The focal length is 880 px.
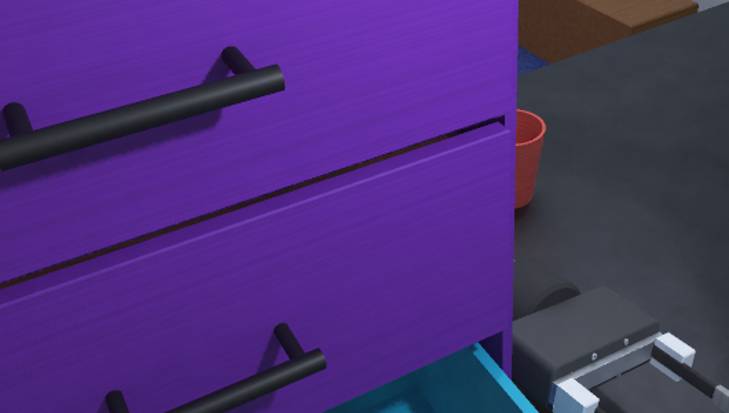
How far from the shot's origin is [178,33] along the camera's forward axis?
1.167 feet

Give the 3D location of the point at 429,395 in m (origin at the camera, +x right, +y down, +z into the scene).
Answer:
(0.052, 0.149, 0.702)

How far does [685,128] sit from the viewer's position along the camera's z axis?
101.8 centimetres

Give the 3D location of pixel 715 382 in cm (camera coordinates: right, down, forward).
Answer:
(28.9, 14.5, 71.0)

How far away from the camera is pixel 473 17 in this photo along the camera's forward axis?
0.41 metres

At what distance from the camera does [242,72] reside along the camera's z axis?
350 millimetres

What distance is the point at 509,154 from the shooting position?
0.47 metres

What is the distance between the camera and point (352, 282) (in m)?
0.47

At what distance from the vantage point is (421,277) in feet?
1.61

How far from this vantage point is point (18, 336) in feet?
1.30

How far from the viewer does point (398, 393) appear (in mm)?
720
